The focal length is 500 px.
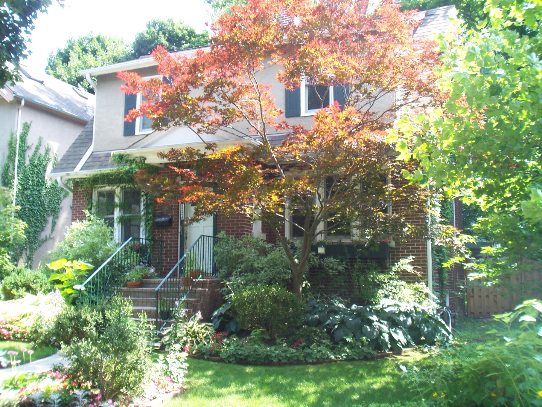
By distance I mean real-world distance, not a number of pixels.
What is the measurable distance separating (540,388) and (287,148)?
5220 millimetres

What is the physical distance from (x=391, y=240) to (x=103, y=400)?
5851mm

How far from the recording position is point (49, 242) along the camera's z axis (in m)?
17.3

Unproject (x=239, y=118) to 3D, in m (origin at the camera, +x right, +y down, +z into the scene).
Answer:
(-0.57, -1.51, 8.91)

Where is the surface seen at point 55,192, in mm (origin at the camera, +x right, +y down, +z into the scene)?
(-7590, -379, 17641)

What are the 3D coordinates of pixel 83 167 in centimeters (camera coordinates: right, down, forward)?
(-490, -94, 1307)

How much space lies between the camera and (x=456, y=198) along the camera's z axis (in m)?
14.0

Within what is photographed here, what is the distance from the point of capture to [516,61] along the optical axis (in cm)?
431

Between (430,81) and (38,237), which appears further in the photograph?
(38,237)

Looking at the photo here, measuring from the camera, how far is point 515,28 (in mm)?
11484

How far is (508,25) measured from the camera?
4.79 m

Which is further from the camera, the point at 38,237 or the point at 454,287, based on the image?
the point at 38,237

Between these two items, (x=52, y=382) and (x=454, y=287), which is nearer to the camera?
(x=52, y=382)

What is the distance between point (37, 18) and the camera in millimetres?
6867

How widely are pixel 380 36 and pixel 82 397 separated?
276 inches

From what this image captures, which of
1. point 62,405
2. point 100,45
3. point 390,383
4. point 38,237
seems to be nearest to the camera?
point 62,405

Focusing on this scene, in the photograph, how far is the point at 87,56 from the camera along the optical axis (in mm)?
33188

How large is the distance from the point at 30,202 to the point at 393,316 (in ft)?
44.3

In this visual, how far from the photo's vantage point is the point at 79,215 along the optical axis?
13.3 meters

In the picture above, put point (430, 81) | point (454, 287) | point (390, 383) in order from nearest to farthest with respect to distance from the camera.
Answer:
point (390, 383)
point (430, 81)
point (454, 287)

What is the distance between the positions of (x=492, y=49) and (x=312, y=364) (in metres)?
4.65

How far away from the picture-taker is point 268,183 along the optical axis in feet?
26.2

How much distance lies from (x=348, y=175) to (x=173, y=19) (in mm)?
27386
